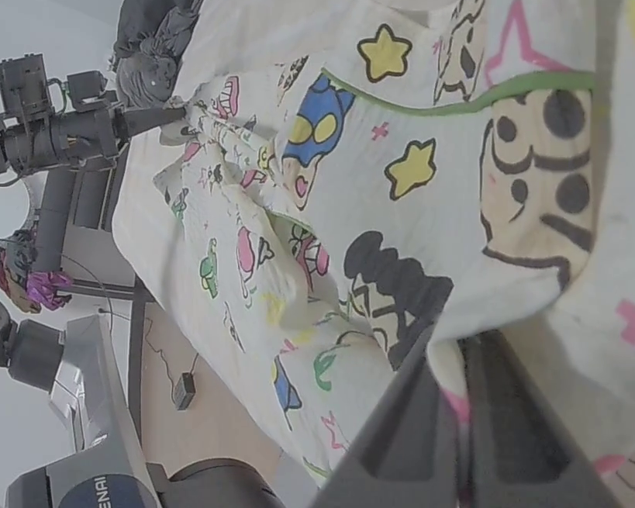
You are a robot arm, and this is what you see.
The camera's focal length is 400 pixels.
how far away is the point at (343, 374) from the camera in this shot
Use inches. 6.2 inches
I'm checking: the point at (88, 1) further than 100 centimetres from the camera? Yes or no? Yes
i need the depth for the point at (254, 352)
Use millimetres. 286 millimetres
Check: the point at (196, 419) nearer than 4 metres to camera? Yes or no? Yes
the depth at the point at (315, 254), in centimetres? 22.6 centimetres
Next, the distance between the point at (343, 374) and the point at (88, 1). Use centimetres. 287.3 centimetres
